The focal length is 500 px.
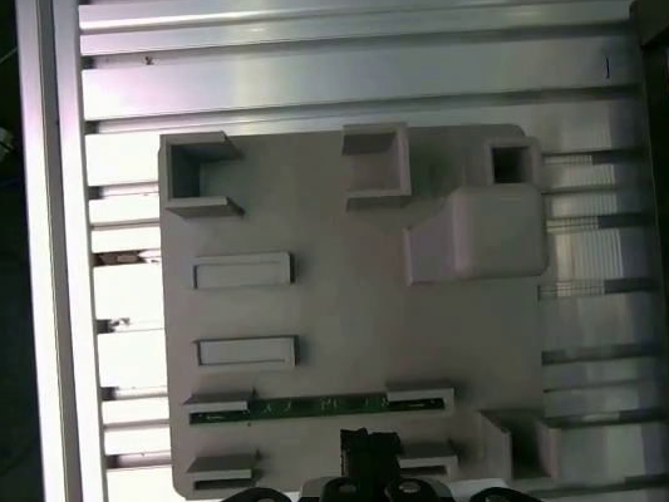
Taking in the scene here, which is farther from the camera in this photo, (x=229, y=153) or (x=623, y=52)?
(x=623, y=52)

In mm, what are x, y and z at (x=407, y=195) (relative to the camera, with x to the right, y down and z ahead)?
(37, -28, 253)

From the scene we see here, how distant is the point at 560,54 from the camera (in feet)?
0.998

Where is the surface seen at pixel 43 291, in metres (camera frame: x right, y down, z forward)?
(-0.172, 0.024, 0.292)

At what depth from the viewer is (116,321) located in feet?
0.964

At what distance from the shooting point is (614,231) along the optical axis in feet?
0.979

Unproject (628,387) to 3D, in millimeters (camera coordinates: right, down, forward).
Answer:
(177, 82, 294)

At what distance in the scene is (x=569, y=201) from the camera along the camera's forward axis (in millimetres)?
300

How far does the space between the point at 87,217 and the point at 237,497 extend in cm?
23.7

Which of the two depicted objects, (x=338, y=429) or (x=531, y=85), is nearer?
(x=338, y=429)

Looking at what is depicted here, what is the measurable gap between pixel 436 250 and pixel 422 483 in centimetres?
9.1

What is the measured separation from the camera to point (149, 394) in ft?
0.955

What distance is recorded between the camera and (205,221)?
11.36 inches

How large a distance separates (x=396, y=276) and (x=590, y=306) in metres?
0.120

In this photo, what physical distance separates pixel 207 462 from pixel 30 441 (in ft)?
3.471

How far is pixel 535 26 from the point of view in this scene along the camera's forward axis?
0.305 m

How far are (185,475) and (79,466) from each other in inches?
3.08

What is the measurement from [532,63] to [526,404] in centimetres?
20.5

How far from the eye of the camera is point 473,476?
11.11 inches

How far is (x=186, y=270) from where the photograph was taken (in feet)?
0.902

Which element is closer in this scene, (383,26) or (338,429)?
(338,429)
